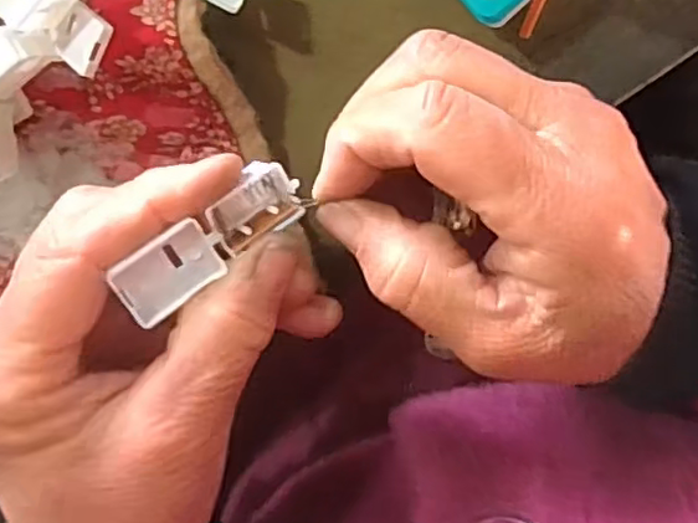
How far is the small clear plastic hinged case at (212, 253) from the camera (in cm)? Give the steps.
Edges: (123, 307), (295, 179)
Physical size ≈ 6.0 cm
Apparent size = √((295 − 123)² + (307 − 179)²) = 214 px
Focal length ≈ 750 px
Distance from the camera = focal length × physical size ÷ apparent size = 750 × 6.0 ÷ 214 = 21.0 cm
